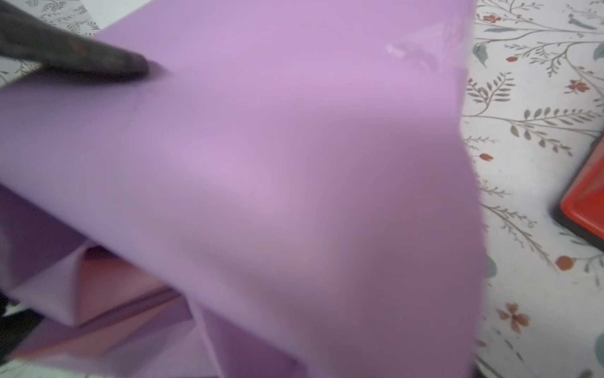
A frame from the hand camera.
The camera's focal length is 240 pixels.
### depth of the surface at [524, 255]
10.8 centimeters

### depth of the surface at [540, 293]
9.9 centimeters

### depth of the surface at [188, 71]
7.9 centimeters

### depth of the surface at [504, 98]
16.4 centimeters

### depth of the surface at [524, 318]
9.5 centimeters

